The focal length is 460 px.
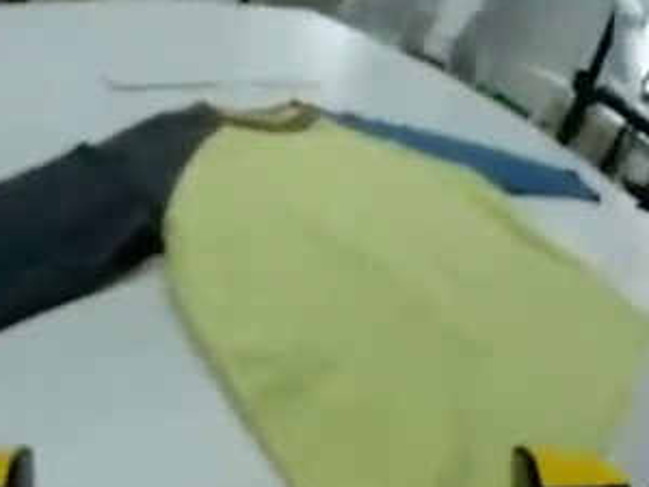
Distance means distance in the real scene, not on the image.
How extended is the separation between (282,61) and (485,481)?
624mm

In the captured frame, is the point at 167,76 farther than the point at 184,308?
Yes

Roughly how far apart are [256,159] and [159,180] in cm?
8.6

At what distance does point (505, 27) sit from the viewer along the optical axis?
166.82 inches

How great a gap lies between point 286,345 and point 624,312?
324 millimetres

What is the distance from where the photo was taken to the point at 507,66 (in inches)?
169.94

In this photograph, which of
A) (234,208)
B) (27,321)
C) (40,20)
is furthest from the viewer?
(40,20)

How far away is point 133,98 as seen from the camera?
421mm

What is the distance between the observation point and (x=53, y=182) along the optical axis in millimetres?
273

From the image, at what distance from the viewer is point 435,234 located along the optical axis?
353 mm

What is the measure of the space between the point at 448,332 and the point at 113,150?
0.905ft

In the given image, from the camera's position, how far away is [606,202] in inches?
23.72

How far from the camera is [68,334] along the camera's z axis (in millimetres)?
190

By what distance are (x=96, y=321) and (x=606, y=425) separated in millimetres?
307

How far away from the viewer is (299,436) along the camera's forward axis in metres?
0.185

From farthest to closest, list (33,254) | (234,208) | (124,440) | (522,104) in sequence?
(522,104)
(234,208)
(33,254)
(124,440)

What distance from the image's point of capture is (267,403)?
0.634 ft

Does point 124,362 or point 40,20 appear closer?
point 124,362

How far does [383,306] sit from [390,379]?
0.054 metres

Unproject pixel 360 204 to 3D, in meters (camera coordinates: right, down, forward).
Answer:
(0.028, -0.030, 0.354)

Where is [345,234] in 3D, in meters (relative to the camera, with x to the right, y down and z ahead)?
(0.014, -0.006, 0.316)

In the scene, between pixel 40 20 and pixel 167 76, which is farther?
pixel 40 20

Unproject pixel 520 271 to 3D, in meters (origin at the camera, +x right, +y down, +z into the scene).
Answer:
(0.160, 0.022, 0.351)
